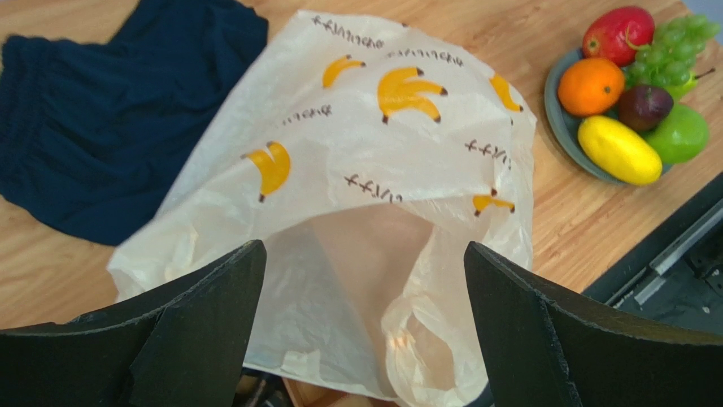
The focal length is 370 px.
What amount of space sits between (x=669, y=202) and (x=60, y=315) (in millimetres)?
779

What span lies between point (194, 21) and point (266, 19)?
9.2 centimetres

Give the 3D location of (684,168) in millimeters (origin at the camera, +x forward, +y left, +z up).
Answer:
(543, -477, 58)

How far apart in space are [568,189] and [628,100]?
5.07 inches

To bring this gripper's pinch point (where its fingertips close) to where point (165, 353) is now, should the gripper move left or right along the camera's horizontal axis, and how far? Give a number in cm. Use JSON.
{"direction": "left", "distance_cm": 4.1}

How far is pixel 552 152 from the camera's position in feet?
1.688

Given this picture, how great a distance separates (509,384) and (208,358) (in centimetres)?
8.2

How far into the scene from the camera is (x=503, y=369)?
4.15 inches

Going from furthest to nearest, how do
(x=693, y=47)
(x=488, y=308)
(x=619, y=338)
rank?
(x=693, y=47) → (x=488, y=308) → (x=619, y=338)

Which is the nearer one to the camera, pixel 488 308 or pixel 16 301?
pixel 488 308

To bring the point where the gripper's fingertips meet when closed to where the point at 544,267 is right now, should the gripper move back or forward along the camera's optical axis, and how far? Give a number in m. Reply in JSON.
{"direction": "forward", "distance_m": 0.321}

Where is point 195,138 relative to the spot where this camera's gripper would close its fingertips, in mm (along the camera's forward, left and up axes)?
(258, 190, 95)

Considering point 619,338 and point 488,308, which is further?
point 488,308

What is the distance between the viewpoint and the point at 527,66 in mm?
546

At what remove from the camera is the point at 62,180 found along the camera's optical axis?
15.07 inches

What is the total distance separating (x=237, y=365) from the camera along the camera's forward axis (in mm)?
118

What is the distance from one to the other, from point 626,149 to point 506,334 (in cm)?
46.4

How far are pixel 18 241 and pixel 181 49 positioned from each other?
0.928 feet

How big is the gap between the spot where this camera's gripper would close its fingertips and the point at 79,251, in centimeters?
39.8

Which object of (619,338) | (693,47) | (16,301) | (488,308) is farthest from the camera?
(693,47)

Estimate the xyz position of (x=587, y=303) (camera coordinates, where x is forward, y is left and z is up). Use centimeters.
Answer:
(8.6, -5.2, -2.3)

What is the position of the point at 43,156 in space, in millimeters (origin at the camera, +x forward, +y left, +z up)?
(382, 341, 53)

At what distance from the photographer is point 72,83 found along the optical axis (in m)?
0.386

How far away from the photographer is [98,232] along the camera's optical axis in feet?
1.247

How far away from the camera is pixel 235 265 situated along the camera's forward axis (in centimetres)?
11.4

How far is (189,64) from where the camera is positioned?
0.454 metres

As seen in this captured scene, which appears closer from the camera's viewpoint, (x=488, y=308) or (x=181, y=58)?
(x=488, y=308)
